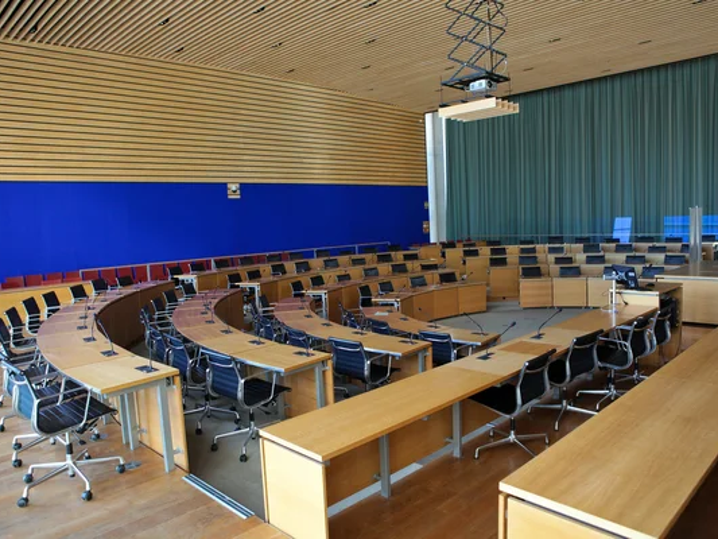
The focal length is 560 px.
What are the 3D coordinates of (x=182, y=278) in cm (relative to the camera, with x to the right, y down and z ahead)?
(-342, 17, 1083)

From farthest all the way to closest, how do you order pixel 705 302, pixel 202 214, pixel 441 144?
pixel 441 144
pixel 202 214
pixel 705 302

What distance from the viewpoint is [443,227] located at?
68.0 feet

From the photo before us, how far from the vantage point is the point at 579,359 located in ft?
16.4

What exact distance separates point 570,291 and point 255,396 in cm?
777

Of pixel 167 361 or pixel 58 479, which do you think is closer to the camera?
pixel 58 479

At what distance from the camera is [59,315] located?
23.0 feet

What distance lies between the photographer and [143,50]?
461 inches

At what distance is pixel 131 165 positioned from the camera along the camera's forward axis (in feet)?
40.6

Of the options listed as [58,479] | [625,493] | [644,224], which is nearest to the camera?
[625,493]

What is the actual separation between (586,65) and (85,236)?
501 inches

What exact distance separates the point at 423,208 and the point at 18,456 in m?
16.2

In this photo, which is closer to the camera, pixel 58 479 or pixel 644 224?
pixel 58 479

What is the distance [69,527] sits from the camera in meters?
3.46

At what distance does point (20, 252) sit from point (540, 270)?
34.4 ft

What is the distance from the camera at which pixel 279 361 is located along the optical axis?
187 inches

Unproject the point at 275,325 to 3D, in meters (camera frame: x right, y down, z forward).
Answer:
(-1.15, 0.77, 7.65)

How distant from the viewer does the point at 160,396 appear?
4189 mm

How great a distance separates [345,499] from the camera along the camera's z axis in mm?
3770

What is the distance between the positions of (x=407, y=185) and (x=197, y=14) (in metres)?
10.3

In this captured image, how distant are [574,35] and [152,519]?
11.8 meters

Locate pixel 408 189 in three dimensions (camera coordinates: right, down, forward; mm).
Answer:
(1685, -2709, 18818)

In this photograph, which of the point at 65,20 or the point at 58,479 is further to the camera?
the point at 65,20
